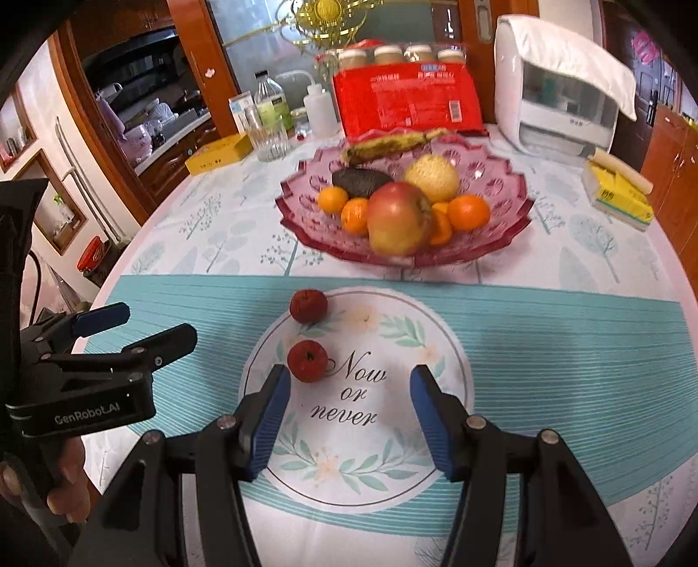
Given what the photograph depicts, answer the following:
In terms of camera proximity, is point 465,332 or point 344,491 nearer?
point 344,491

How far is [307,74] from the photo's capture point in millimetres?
406

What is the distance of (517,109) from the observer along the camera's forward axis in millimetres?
310

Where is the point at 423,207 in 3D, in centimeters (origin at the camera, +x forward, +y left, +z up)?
(20.5, -6.1, 7.6)

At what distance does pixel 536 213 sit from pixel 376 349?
28.8 cm

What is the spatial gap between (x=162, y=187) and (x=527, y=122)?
1599 millimetres

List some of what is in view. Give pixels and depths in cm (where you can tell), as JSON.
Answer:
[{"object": "yellow tissue pack", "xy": [620, 194]}, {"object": "apple", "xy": [399, 218], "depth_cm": 20.1}, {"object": "pink glass bowl", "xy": [502, 175]}, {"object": "yellow box", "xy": [218, 155], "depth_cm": 52.4}, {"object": "white appliance", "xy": [563, 109]}, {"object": "red packet", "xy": [406, 100], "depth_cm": 37.7}]

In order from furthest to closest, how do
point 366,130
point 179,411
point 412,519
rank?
point 366,130, point 179,411, point 412,519

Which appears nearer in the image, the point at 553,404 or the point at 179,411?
the point at 553,404

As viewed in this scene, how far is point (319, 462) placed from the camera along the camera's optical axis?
0.585 ft

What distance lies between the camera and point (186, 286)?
319 millimetres

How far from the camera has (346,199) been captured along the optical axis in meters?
0.279

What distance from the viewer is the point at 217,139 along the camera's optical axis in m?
1.425

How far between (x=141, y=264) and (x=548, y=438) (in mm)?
567

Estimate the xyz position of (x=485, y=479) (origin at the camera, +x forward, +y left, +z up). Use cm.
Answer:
(5.2, -3.6, -4.7)

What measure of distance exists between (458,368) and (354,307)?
0.364 feet

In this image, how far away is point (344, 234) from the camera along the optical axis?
0.921 feet

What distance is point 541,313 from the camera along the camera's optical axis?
0.211m
